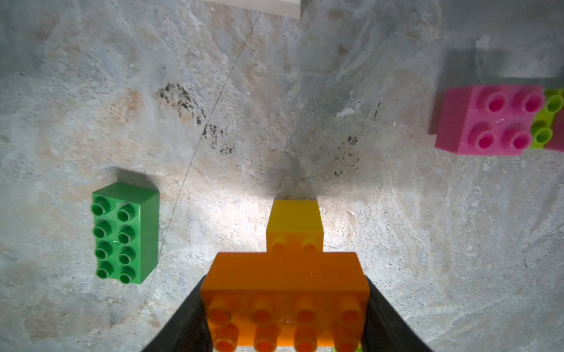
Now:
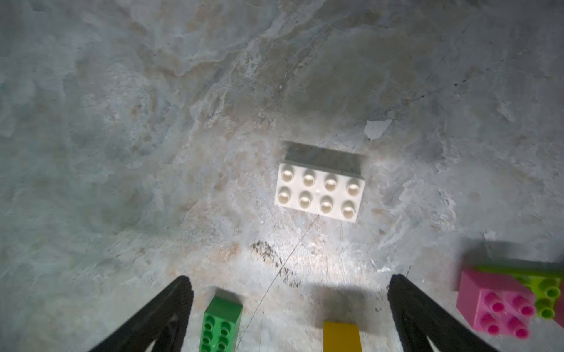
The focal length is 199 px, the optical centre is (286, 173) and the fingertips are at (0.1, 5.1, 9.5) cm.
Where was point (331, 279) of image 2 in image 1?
[276, 135]
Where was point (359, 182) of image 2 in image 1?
out of view
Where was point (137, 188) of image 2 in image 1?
out of view
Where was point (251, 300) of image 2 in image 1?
[169, 181]
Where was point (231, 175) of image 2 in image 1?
out of view
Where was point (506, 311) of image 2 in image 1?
[503, 113]
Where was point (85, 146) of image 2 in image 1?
out of view
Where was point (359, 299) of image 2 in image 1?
[313, 161]
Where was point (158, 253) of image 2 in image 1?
[17, 122]
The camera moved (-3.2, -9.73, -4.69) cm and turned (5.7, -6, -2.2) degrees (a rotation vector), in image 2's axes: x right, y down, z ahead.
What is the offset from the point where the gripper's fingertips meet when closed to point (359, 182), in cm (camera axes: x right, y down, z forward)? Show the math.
In image 1: out of view, so can't triangulate
Depth by eye ≈ 13.8 cm
Right of the camera = (x - centre x) · depth / focal length = (359 - 286) · 13.8 / 199 = 5.1 cm
Down from the camera = (y - centre y) · depth / focal length = (182 - 173) · 13.8 / 199 = 0.6 cm
Offset = (right, down, depth) - fingertips = (5.1, 0.6, 13.8) - (0.1, 5.1, 9.5) = (5.0, -4.5, 4.3) cm
Between the fingers? no
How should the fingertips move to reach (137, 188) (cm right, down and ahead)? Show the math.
In image 1: out of view, so can't triangulate
Depth by eye ≈ 18.5 cm
Right of the camera ≈ -14.0 cm
Down from the camera ≈ 1.3 cm
Offset = (right, down, depth) - fingertips = (-14.0, 1.3, 18.5) - (0.1, 5.1, 9.5) = (-14.1, -3.8, 9.0) cm
Between the fingers? no
